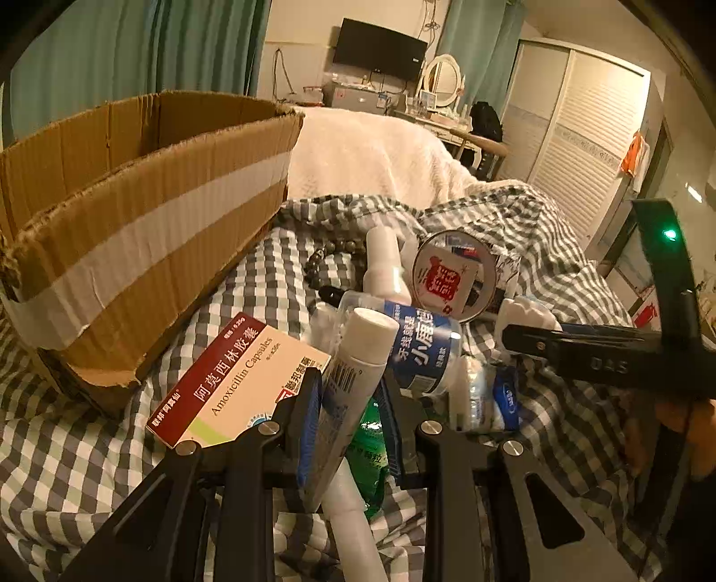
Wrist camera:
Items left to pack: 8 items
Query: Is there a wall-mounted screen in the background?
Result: Yes, there is.
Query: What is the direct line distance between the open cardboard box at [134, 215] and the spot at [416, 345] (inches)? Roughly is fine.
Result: 7 in
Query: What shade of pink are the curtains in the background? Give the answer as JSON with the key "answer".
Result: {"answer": "The curtains are not pink; they are blue-green."}
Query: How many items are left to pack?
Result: 8 items
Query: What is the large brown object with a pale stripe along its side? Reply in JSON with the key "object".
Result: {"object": "cardboard box"}
